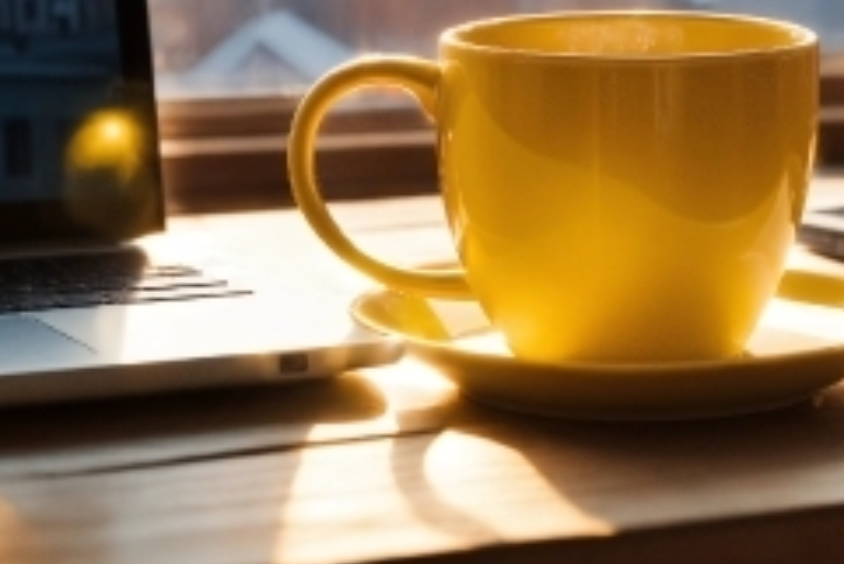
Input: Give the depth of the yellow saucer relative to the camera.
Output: 85.4cm or so.
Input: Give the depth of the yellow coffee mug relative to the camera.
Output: 86.3cm or so.
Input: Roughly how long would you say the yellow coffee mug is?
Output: Estimated 12.8cm.
